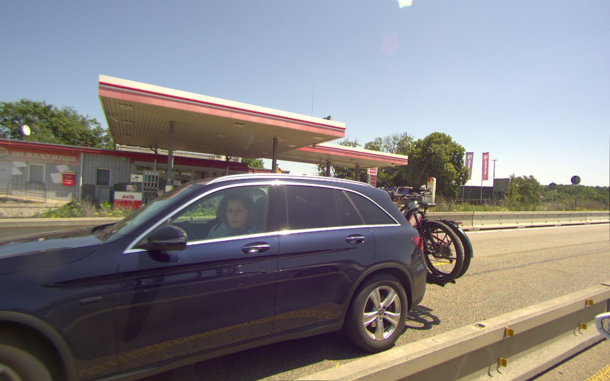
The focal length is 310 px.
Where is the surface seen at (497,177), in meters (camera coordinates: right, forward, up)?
(30.52, 50.31, 2.34)

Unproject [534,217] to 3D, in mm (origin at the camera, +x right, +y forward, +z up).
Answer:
(12400, 17082, -1283)

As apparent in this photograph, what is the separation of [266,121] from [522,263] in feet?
40.9

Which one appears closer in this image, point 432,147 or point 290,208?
point 290,208

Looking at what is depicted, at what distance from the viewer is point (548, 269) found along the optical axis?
656cm

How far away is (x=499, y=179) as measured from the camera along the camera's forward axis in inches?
1965

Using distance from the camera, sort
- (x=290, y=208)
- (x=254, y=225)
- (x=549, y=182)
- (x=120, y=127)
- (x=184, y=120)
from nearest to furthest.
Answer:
(x=254, y=225) < (x=290, y=208) < (x=184, y=120) < (x=120, y=127) < (x=549, y=182)

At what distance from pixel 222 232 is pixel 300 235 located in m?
0.96

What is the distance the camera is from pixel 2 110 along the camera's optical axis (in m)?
41.9

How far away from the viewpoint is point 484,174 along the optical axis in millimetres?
47635

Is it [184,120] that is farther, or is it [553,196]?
[553,196]

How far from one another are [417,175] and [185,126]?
129ft

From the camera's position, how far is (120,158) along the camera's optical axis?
24.9 metres

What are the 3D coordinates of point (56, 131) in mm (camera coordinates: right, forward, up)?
(-33821, 42194, 7893)

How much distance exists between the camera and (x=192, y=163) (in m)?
27.7

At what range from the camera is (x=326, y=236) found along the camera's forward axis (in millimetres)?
2773

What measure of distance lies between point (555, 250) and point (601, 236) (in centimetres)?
598

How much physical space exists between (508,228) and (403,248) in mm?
13988

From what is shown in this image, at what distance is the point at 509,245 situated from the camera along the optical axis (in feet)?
31.0

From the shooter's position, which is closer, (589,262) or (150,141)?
(589,262)

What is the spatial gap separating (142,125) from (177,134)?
2694 mm

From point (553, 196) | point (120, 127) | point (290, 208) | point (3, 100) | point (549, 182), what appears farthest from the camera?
point (3, 100)

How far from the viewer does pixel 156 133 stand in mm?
20850
